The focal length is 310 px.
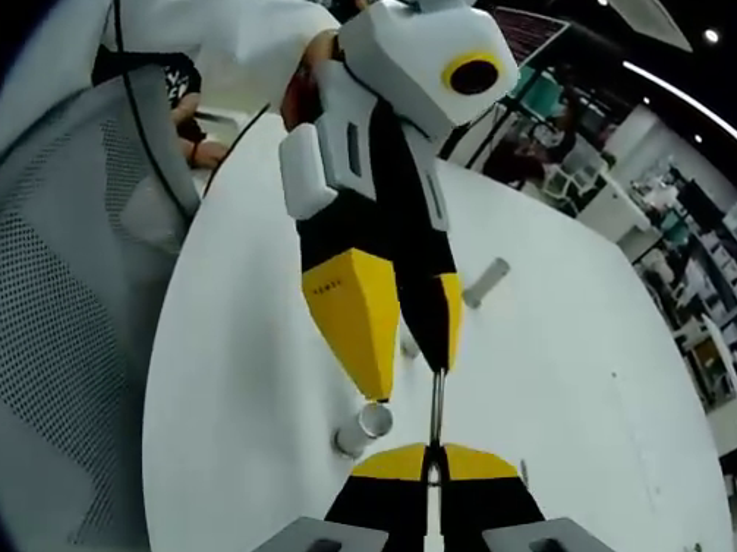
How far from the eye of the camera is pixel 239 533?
0.433ft

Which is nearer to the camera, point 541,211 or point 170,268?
point 170,268

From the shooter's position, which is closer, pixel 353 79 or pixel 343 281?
pixel 343 281

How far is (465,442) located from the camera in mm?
224

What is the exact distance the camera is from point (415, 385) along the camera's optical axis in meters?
0.25

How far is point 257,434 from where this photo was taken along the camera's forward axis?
0.599 ft

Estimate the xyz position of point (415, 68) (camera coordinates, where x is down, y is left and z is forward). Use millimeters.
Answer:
(-88, -15, 109)

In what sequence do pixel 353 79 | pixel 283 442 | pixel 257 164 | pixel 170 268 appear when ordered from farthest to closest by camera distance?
pixel 257 164 > pixel 170 268 > pixel 283 442 > pixel 353 79

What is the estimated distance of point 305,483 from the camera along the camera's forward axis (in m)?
0.17

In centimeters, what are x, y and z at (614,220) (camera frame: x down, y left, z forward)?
(-68.1, -254.9, 252.5)

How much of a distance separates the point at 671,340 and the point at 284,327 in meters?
1.03

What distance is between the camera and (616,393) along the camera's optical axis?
0.33 m

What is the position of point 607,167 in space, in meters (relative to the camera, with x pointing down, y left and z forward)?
(-1.559, -3.033, 3.057)

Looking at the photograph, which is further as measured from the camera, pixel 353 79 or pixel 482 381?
pixel 482 381

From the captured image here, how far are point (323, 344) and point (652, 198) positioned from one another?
4.74m

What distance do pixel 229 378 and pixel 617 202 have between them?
3594 millimetres

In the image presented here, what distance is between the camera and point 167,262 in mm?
266

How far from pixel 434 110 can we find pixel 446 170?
46.1 cm

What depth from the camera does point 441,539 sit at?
16.2 cm

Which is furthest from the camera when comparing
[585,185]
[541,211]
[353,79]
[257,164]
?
[585,185]

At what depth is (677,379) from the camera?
0.46 metres

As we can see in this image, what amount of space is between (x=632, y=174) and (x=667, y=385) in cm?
518.9

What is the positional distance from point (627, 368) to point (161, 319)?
0.65m
